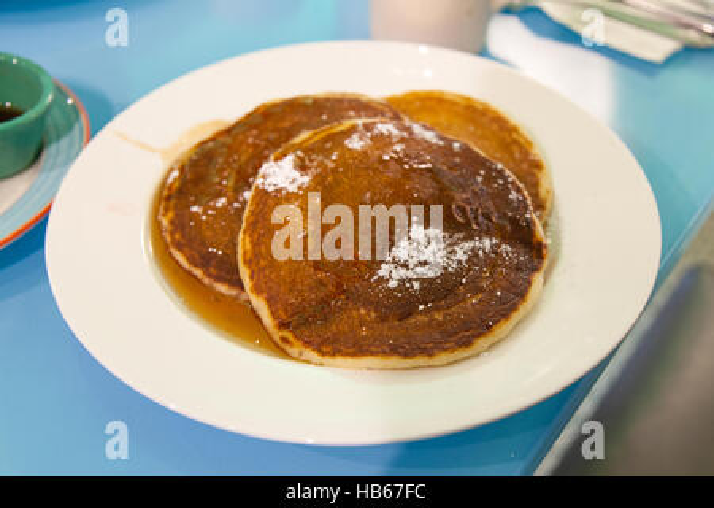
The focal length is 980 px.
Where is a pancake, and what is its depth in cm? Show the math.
Position in the image: (416, 267)
Edges: (238, 242), (546, 254)
Size in the image = sqrt((546 - 238)**2 + (254 - 242)**2) = 308 px
Physical size ~ 14.2 cm
Depth = focal length * physical size / size in the image = 980 * 14.2 / 308 = 45.2 cm
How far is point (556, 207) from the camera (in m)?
0.490
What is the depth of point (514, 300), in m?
0.440
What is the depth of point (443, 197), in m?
0.463
